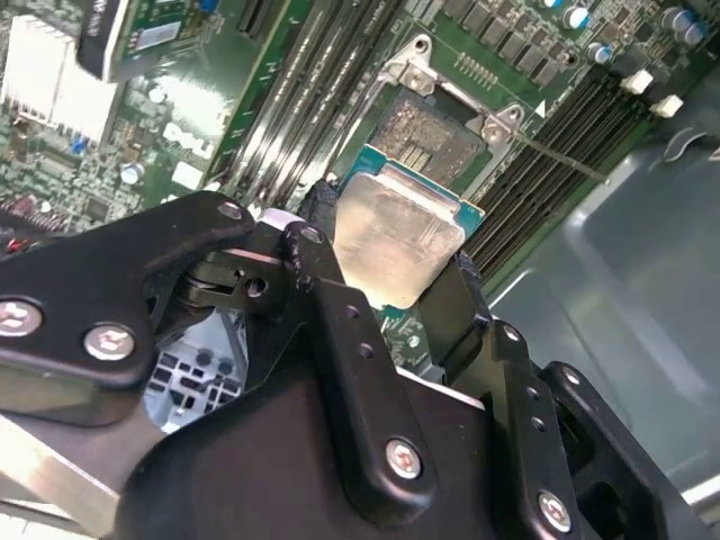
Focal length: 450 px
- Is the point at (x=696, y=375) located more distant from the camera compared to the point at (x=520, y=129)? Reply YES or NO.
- NO
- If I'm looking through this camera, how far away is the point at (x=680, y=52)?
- 19.9 centimetres
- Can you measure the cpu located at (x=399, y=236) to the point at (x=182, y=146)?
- 13.9 centimetres
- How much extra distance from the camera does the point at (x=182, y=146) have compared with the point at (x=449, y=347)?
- 9.5 centimetres
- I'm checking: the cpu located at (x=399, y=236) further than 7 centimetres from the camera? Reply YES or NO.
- YES
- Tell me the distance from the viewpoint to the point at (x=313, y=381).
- 7.5 centimetres
